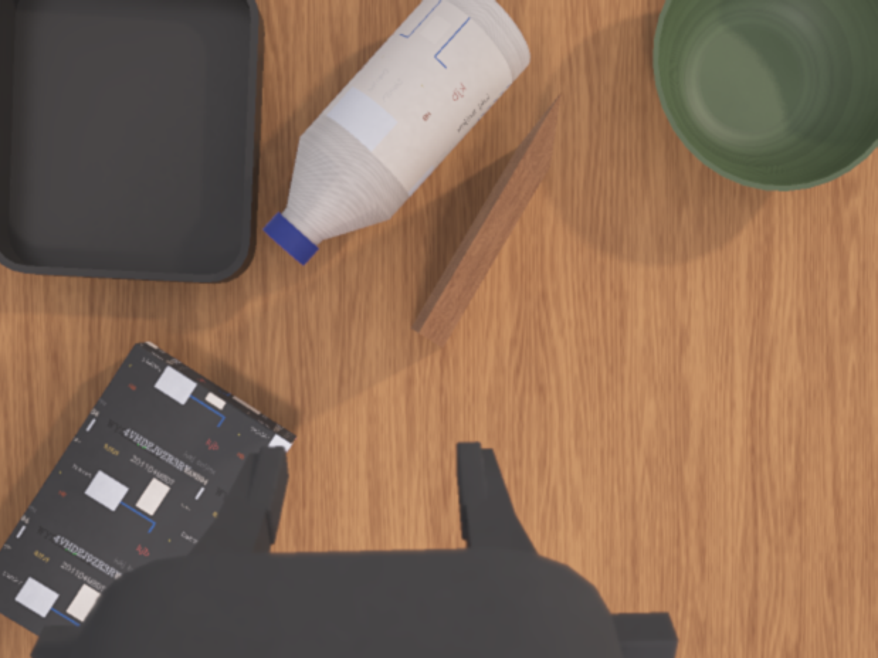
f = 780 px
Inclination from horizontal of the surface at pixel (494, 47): 30 deg
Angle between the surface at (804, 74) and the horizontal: 5 deg
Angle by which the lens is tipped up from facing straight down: 4 deg
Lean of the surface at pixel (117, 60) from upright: 90 deg
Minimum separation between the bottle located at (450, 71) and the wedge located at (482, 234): 26 mm
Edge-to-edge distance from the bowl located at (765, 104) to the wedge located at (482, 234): 63 mm
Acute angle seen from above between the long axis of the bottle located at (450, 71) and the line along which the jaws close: 47 deg
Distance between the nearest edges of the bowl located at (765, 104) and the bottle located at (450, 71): 67 mm
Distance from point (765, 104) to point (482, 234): 225 mm
